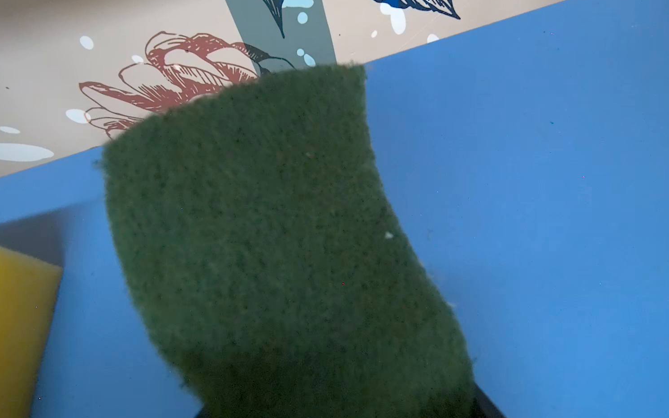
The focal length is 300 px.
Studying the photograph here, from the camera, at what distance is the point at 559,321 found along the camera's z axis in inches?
3.95

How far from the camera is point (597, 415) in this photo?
0.289ft

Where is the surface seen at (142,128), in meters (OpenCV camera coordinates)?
(-0.049, -0.019, 0.081)

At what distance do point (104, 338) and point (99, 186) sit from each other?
0.250 ft

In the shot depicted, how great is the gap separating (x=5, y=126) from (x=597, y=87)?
49.4cm

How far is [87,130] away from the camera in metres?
0.343

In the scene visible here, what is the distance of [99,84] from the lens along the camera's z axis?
1.014 ft

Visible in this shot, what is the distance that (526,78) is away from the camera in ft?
0.483

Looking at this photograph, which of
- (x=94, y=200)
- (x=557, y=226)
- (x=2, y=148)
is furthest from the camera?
(x=2, y=148)

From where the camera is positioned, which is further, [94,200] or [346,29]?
[346,29]

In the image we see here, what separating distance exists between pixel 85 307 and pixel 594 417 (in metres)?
0.193

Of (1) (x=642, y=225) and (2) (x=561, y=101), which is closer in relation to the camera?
(1) (x=642, y=225)

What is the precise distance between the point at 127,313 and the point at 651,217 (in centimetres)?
21.1

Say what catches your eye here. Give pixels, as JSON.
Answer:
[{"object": "wavy dark-green scourer", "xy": [271, 239]}]

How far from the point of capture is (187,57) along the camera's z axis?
30.6 centimetres

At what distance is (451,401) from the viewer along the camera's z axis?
2.73 inches

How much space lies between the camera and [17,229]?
0.524 feet

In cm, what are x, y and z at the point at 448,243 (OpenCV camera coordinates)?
(4.6, 1.3, 11.9)
